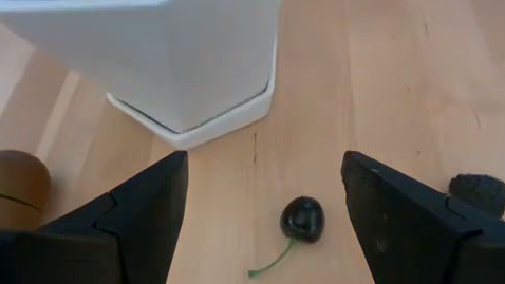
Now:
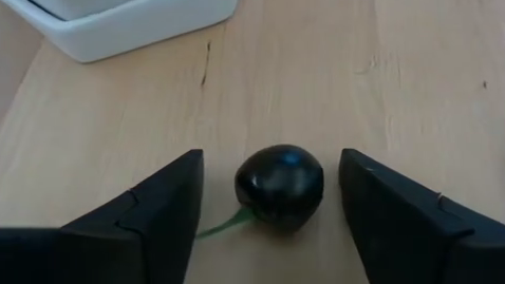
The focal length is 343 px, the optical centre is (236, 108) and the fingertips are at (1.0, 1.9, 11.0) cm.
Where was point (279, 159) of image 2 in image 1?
[301, 206]
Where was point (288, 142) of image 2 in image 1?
[306, 194]
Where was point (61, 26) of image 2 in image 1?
[176, 137]
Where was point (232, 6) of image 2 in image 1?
[267, 109]
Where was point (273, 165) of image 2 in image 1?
[298, 209]
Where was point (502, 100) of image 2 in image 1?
[428, 163]
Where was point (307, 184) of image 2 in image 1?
[317, 220]
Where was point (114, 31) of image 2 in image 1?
[203, 134]
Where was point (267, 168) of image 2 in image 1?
[296, 212]
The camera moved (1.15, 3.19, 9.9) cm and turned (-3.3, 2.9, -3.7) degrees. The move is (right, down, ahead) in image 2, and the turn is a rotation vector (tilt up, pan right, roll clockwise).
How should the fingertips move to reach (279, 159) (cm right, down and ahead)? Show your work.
Same point in image 1: (301, 206)
Lens distortion: small
With the camera's turn undone = (301, 206) rotated by (3.3, -2.9, 3.7) degrees = (277, 188)
Disparity in y = 188 − 159 = 29 px
Pixels from centre = 188 − 108 = 80 px
Depth = (focal length × move down − pixels from centre × move ahead) / disparity = (343 × 3.19 − 80 × 9.9) / 29 = (1094.17 − 792) / 29 = 302.17 / 29 = 10.4 cm
Right of the camera = (x − centre x) × depth / focal length = (279 − 236) × 10.4 / 343 = 1.3 cm
Down from the camera = (y − centre y) × depth / focal length = (159 − 108) × 10.4 / 343 = 1.5 cm
From the fingertips = (right, down, depth) − fingertips = (1.3, 1.5, 10.4) − (1.0, 1.9, 11.0) = (0.3, -0.4, -0.6) cm
Would closing now pinch that exact spot? yes
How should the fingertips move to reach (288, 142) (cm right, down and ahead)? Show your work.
Same point in image 1: (306, 194)
Lens distortion: small, but there's too little parallax to triangulate reliably
Estimated depth ≈ 11.9 cm
Right of the camera = (x − centre x) × depth / focal length = (288 − 236) × 11.9 / 343 = 1.8 cm
Down from the camera = (y − centre y) × depth / focal length = (142 − 108) × 11.9 / 343 = 1.2 cm
From the fingertips = (right, down, depth) − fingertips = (1.8, 1.2, 11.9) − (1.0, 1.9, 11.0) = (0.8, -0.7, 0.9) cm
Would closing now pinch that exact spot? maybe
